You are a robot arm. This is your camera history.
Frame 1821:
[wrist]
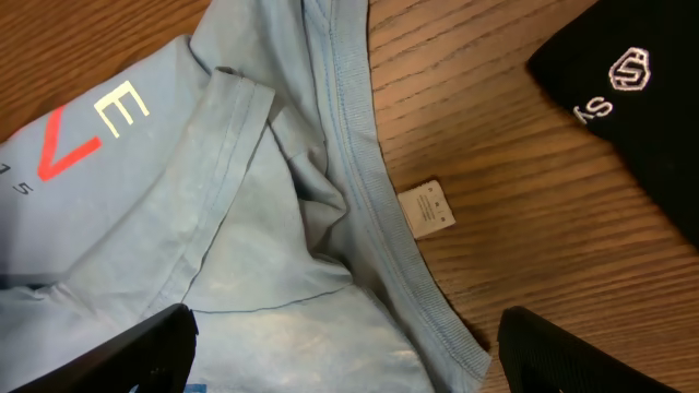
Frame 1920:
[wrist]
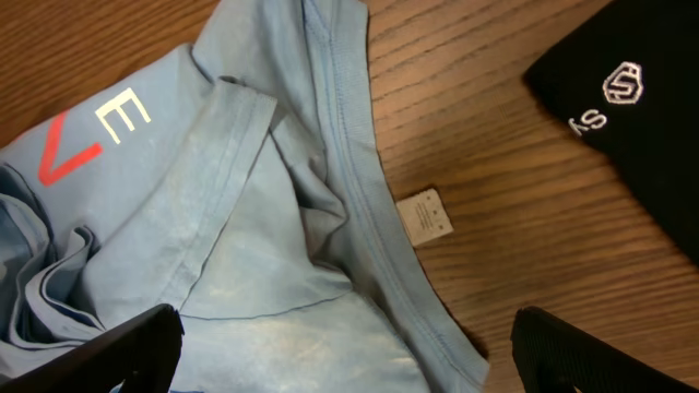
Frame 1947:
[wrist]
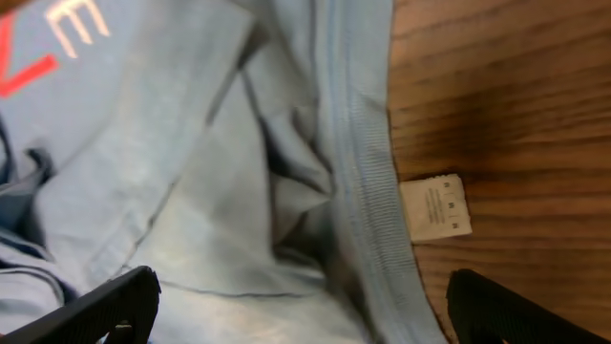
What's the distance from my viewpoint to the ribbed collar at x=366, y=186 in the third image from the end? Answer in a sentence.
The camera is 7.8 inches from the ribbed collar at x=366, y=186 in the third image from the end.
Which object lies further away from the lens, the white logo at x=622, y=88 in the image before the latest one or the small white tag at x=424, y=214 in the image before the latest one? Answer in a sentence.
The small white tag is further away.
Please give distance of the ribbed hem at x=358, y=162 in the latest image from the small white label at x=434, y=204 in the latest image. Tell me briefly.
~1.4 inches
